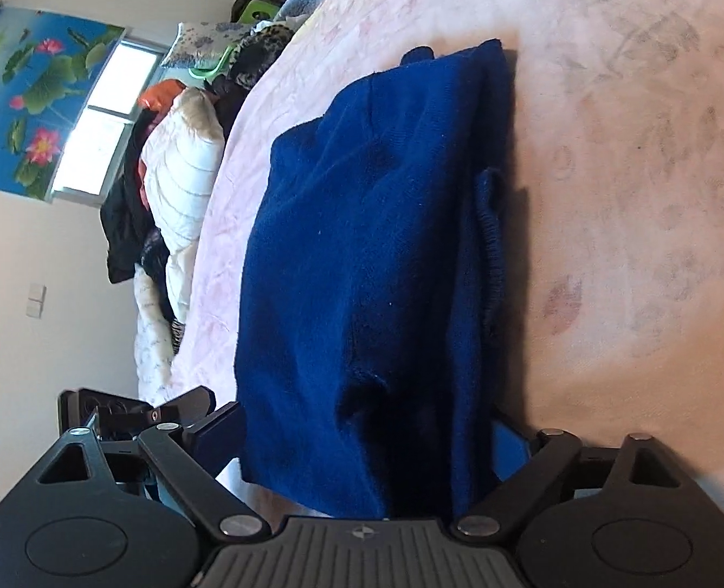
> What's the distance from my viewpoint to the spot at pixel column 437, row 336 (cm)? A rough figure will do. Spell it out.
fourteen centimetres
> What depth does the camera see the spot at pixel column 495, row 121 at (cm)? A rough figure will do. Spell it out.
sixteen centimetres
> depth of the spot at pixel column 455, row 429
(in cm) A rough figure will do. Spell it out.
twelve centimetres
